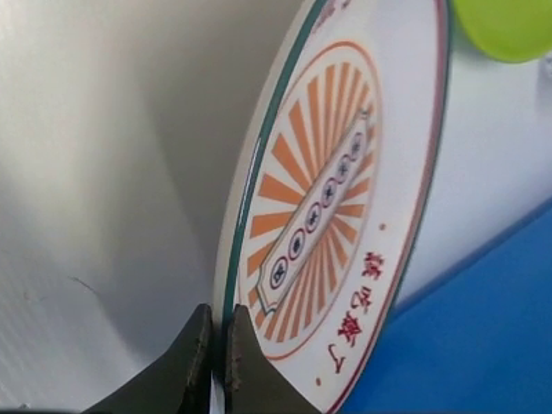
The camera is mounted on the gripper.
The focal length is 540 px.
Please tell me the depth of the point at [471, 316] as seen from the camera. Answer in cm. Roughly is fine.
roughly 30 centimeters
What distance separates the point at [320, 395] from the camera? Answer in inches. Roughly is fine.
roughly 10 inches
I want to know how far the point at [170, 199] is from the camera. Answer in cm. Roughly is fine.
roughly 21 centimeters
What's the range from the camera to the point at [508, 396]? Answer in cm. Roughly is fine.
roughly 24 centimeters
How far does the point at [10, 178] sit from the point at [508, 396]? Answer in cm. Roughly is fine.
roughly 22 centimeters
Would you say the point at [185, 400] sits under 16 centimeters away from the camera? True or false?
true
